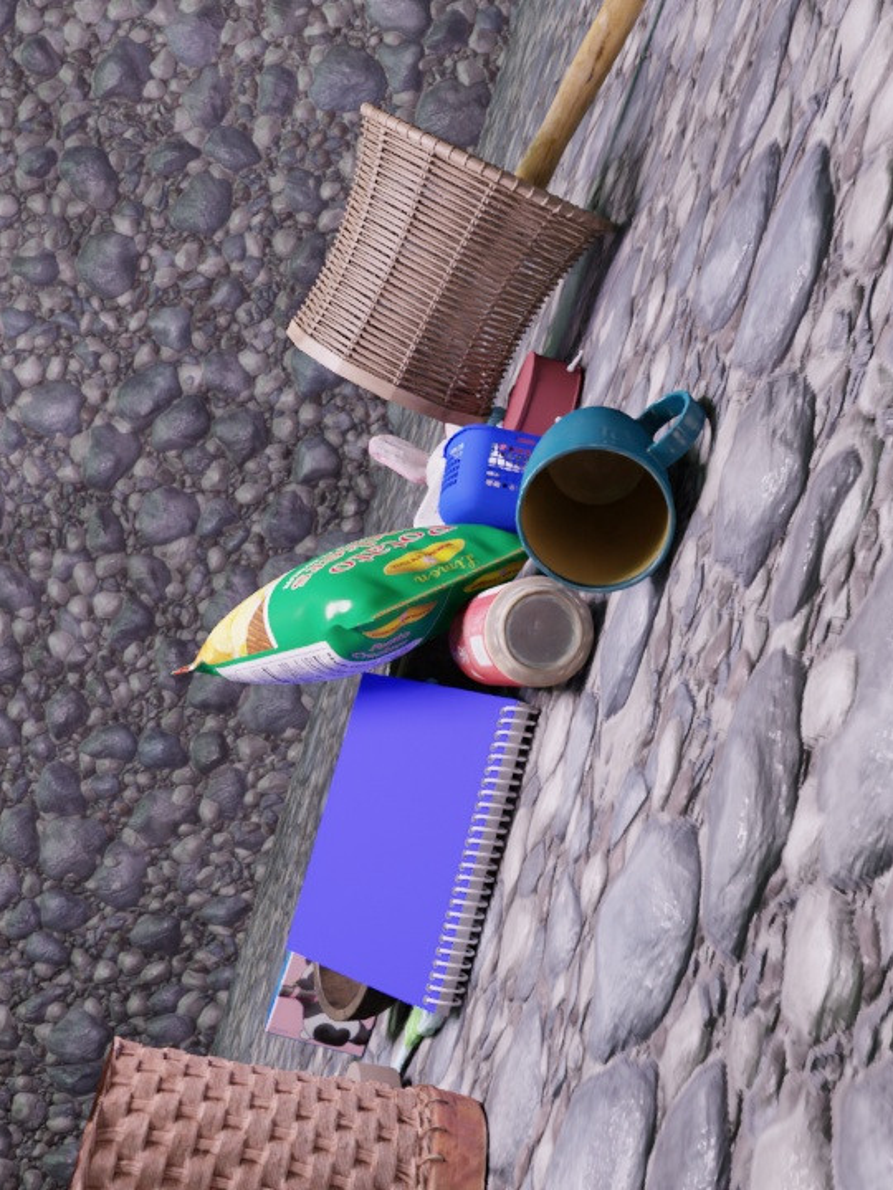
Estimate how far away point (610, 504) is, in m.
0.788
